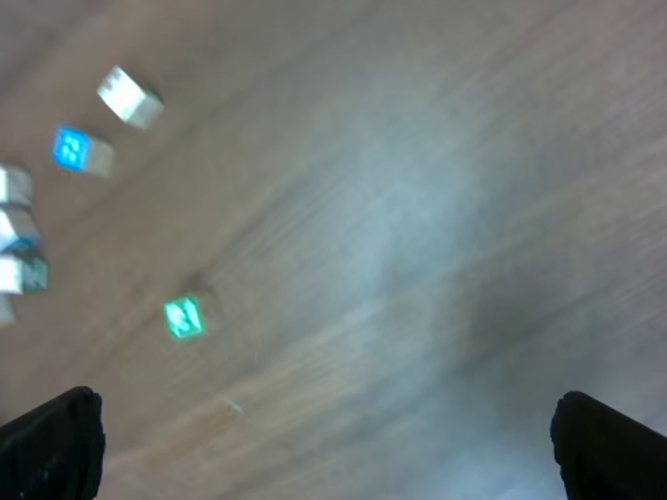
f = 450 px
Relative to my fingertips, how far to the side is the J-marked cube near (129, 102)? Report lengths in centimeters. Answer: 17.6 left
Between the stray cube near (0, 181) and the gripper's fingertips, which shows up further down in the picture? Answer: The gripper's fingertips
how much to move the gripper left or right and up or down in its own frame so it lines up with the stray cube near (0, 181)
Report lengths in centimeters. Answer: 30.9 left; 4.2 down
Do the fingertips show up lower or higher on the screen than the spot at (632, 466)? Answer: Higher
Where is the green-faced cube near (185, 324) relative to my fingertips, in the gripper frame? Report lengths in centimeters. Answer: 12.4 left; 13.5 down; 23.1 forward
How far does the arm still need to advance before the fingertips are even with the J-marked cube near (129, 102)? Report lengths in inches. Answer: 12.5
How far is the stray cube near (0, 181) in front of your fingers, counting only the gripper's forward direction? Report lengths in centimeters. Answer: 32.0
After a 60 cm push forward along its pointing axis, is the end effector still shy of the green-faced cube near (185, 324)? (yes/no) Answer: No
